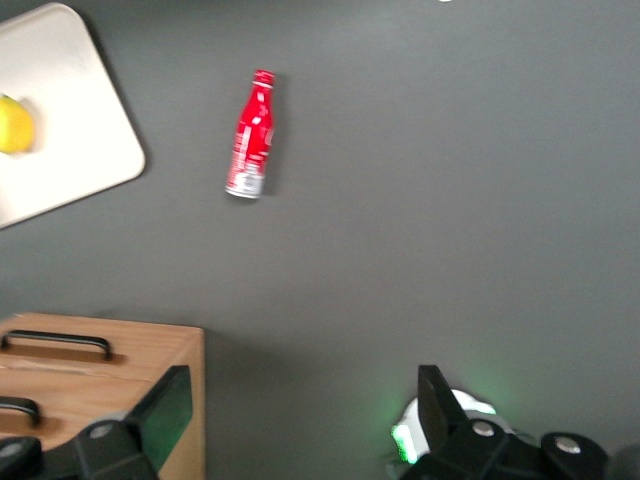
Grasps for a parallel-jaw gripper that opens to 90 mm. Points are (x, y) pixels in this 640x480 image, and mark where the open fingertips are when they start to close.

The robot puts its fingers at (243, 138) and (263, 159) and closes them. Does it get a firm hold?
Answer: No

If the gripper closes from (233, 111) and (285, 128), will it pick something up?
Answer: Yes

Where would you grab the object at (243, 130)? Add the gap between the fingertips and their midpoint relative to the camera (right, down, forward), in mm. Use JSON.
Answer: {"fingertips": [[233, 130], [278, 140]], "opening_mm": 69, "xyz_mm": [-105, -161, 590]}

